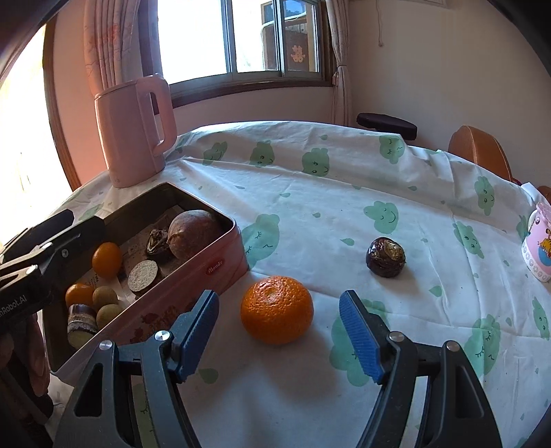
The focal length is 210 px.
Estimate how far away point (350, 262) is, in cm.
17.8
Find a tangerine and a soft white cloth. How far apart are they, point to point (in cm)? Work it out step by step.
Tangerine: pixel (276, 307), depth ≈ 11.6 cm
Soft white cloth: pixel (309, 193), depth ≈ 26.4 cm
Gap in the image plane ≈ 10.4 cm
Depth gap = 26.4 − 11.6 = 14.8 cm
Distance = √(gap in the image plane² + depth gap²) = √(10.4² + 14.8²) = 18.1 cm
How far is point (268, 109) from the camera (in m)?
1.374
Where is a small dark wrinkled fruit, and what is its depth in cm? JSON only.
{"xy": [385, 257], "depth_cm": 15.8}
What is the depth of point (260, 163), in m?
0.330
